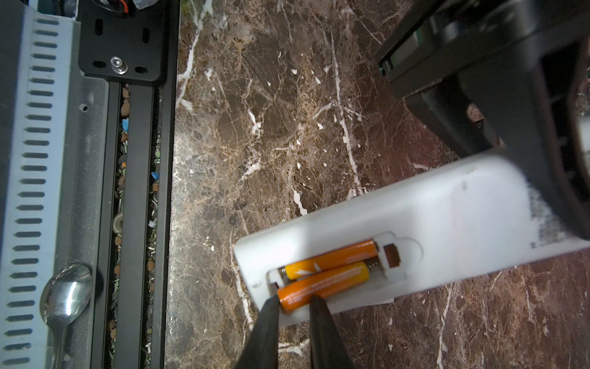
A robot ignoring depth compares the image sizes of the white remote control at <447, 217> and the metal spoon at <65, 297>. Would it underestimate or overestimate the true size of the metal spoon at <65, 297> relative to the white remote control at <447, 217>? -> Underestimate
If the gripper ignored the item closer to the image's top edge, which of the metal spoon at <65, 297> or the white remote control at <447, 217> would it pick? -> The metal spoon
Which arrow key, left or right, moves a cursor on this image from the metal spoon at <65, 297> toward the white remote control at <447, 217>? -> Right
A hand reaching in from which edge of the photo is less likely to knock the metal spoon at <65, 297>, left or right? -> Right
